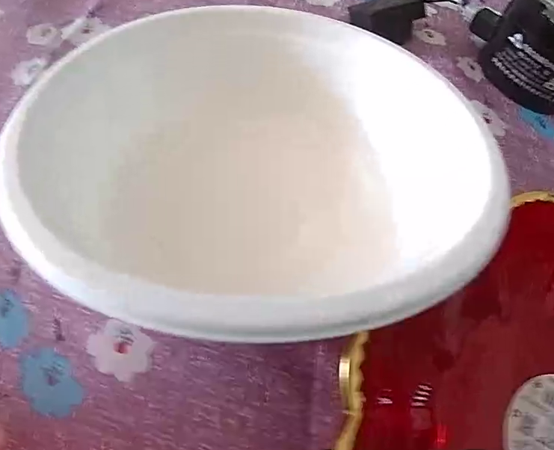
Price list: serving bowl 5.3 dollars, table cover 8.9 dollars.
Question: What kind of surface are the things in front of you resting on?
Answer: They are on a purple cloth patterned with white and blue flowers.

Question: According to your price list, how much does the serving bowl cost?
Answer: 5.3 dollars

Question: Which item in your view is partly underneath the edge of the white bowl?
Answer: The red plate with gold trim

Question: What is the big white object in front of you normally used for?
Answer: Holding or serving food

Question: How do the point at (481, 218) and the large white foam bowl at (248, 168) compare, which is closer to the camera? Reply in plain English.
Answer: I'd say the point at (481, 218).

